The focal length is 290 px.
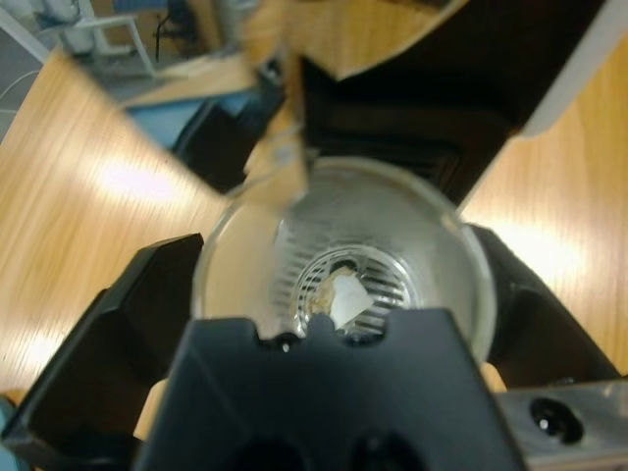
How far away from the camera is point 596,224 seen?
162 mm

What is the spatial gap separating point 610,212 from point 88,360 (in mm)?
242

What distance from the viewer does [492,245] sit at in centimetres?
8.5

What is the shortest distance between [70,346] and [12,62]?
2.655 metres

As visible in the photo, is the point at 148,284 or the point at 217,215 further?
the point at 217,215

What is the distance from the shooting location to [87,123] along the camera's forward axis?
258mm

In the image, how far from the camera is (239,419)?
0.043m

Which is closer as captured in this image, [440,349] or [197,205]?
[440,349]

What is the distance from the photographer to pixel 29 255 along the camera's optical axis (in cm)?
23.1

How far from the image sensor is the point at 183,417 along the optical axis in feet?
0.143

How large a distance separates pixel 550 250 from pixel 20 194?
1.342 ft

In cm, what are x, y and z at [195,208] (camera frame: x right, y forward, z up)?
(-9.1, 21.3, 3.4)

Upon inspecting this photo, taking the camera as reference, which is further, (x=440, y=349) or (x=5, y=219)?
(x=5, y=219)

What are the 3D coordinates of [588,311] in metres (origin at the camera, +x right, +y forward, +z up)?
(0.142, 0.152, -0.030)

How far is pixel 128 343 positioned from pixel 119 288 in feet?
0.048

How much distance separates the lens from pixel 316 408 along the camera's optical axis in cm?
4.3

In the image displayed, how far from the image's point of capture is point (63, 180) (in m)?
0.245

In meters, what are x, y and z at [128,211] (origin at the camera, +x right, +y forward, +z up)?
(-0.148, 0.224, 0.033)

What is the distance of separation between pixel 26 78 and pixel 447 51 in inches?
95.78

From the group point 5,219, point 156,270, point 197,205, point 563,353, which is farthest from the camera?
point 5,219

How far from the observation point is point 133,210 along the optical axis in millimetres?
223

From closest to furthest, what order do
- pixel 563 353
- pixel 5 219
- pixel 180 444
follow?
pixel 180 444
pixel 563 353
pixel 5 219

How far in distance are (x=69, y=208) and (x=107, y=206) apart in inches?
1.52
